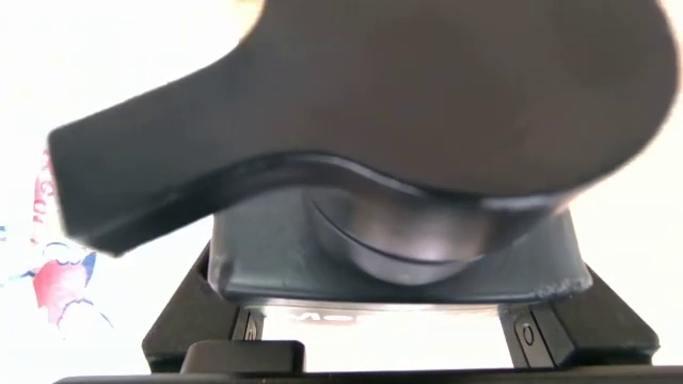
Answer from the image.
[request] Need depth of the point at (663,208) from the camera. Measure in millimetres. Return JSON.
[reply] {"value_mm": 214}
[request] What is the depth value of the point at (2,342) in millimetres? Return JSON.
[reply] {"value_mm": 225}
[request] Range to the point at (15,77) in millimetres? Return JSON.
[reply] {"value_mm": 219}
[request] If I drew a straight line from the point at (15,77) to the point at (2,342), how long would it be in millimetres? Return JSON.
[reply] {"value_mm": 173}
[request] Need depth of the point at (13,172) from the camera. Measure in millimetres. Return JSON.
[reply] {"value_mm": 221}
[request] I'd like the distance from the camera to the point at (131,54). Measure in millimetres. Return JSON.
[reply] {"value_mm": 218}
